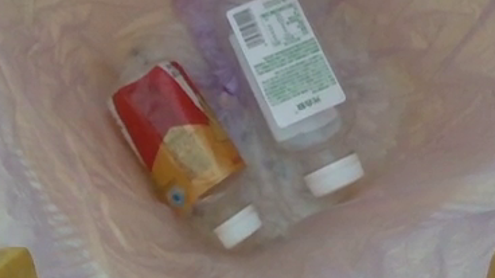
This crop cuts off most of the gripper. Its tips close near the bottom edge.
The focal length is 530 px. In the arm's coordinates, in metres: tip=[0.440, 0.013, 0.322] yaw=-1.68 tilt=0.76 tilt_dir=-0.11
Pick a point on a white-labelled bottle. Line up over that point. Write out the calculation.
White-labelled bottle: at (287, 66)
Going straight down, the gripper lands at: (262, 248)
Offset right in the image ≈ 0.017 m
Offset up in the image ≈ 0.125 m
Image right, in the arm's axes = (cos(yaw), sin(yaw)) = (cos(-1.68), sin(-1.68)) = (-0.109, -0.994)
Image up, in the arm's axes = (-sin(yaw), cos(yaw)) = (0.994, -0.109)
Move = offset right × image right + offset up × image up = 0.017 × (-0.109, -0.994) + 0.125 × (0.994, -0.109) = (0.122, -0.031) m
Target = tip + move = (0.440, 0.013) + (0.122, -0.031) = (0.562, -0.018) m
Distance to move = √(0.122² + (-0.031)²) = 0.126 m
Lined up before moving (within 0.02 m)? 0.126 ≥ 0.02, so no
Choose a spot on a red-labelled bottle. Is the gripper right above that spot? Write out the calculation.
Red-labelled bottle: at (176, 133)
Going straight down, the gripper lands at: (262, 248)
Offset right in the image ≈ -0.057 m
Offset up in the image ≈ 0.073 m
Image right, in the arm's axes = (cos(yaw), sin(yaw)) = (cos(-1.68), sin(-1.68)) = (-0.109, -0.994)
Image up, in the arm's axes = (-sin(yaw), cos(yaw)) = (0.994, -0.109)
Move = offset right × image right + offset up × image up = -0.057 × (-0.109, -0.994) + 0.073 × (0.994, -0.109) = (0.079, 0.049) m
Target = tip + move = (0.440, 0.013) + (0.079, 0.049) = (0.519, 0.062) m
Distance to move = √(0.079² + 0.049²) = 0.093 m
Lined up (within 0.02 m)? 0.093 ≥ 0.02, so no
